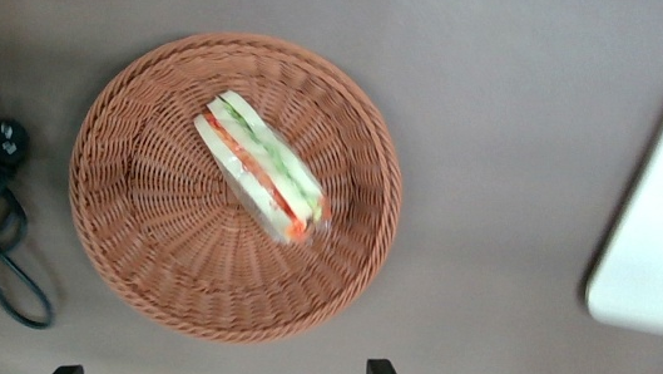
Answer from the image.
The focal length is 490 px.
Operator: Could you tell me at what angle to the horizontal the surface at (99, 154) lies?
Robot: about 59°
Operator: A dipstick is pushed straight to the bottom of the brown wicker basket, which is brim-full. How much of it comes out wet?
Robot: about 0.043 m
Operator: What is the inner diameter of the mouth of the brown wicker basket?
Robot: about 0.273 m
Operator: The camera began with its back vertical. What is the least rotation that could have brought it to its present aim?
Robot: about 70°
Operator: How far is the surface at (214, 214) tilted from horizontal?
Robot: about 3°
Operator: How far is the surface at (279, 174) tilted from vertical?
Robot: about 44°
